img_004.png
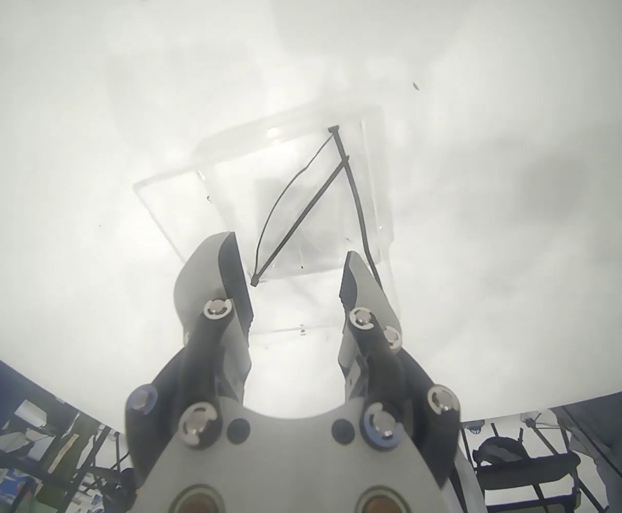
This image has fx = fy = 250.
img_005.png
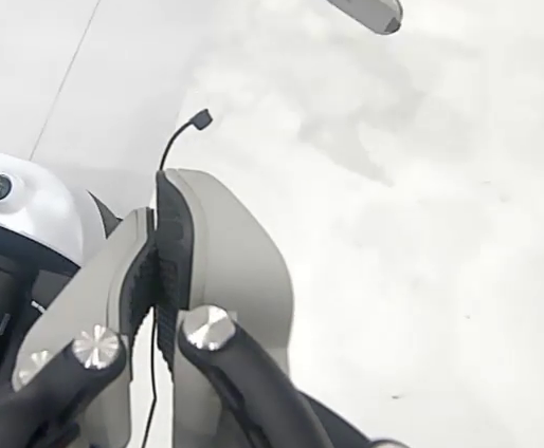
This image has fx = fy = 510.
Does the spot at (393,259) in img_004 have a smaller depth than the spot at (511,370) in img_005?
Yes.
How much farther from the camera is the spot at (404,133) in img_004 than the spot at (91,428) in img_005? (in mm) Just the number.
37
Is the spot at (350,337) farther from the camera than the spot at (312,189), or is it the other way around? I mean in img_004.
spot at (312,189)
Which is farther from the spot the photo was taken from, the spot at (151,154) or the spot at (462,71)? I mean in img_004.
spot at (151,154)
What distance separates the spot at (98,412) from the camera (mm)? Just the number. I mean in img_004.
366
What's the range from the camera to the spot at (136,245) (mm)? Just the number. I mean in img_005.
112
